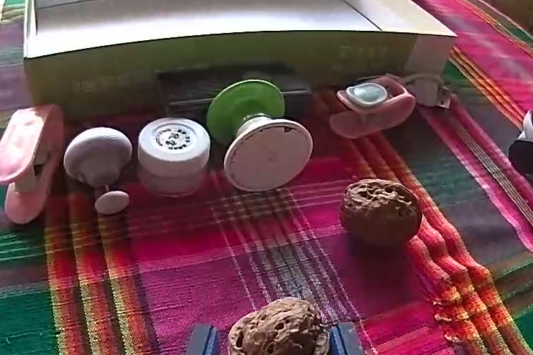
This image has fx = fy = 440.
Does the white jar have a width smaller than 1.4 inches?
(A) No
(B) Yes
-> B
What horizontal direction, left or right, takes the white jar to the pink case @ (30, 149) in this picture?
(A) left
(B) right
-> A
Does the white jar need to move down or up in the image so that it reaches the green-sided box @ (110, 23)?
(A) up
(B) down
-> A
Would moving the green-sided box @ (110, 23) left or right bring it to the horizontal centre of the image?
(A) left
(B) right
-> B
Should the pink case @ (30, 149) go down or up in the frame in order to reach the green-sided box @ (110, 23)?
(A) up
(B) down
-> A
